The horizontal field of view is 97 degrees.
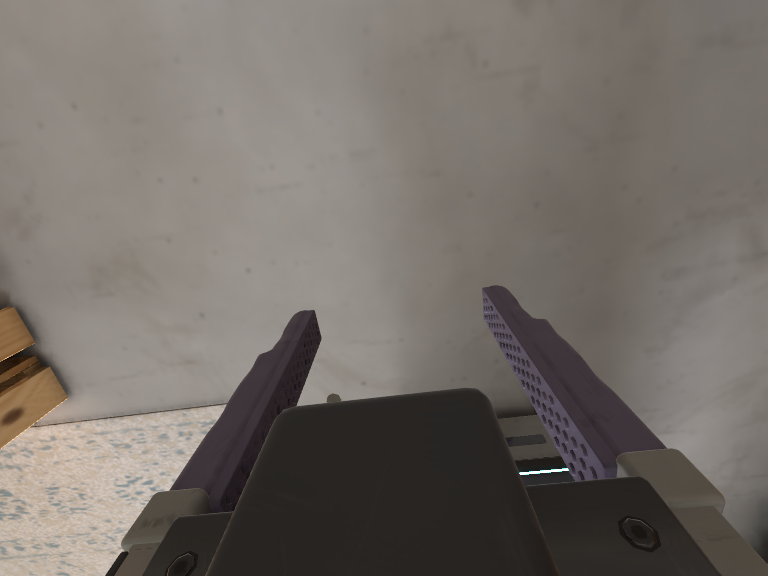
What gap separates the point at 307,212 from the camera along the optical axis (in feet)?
2.105

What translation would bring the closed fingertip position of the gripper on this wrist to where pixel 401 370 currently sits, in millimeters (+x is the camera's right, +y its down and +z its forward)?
(32, 172, 598)

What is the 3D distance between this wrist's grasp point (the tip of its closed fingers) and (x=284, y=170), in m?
0.534

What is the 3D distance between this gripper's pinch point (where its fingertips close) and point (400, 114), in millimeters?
512

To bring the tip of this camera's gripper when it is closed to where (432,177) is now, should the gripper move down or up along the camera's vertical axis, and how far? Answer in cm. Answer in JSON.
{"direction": "up", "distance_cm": 21.1}

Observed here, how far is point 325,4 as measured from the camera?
525 millimetres

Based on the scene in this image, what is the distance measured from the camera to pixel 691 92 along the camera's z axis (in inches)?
21.95

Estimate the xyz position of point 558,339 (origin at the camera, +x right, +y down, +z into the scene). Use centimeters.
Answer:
(5.7, 1.7, 11.1)

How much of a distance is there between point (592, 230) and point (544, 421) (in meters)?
0.661

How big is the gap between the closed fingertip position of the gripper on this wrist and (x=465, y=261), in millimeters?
529

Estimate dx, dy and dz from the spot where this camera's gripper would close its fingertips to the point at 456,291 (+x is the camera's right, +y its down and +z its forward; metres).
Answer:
(0.140, -0.006, 0.526)

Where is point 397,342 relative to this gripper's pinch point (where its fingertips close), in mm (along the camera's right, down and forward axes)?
(22, 105, 572)

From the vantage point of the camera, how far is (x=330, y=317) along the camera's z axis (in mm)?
721

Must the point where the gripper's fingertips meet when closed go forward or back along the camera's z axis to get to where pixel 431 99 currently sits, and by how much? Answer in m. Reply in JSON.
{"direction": "forward", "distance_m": 0.401}

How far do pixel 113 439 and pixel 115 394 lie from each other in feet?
0.461

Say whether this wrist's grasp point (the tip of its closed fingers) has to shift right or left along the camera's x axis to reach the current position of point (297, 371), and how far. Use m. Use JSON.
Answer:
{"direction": "left", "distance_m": 0.041}

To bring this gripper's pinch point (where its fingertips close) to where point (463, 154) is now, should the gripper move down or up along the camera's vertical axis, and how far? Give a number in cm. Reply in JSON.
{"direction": "up", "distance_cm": 24.7}

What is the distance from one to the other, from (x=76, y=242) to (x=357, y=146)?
1.923 ft

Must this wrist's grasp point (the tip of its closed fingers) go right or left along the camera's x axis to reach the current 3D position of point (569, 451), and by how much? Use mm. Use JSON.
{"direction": "right", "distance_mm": 38}

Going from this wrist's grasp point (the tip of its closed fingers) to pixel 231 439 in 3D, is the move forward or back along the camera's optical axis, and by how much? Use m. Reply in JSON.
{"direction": "back", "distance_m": 0.077}
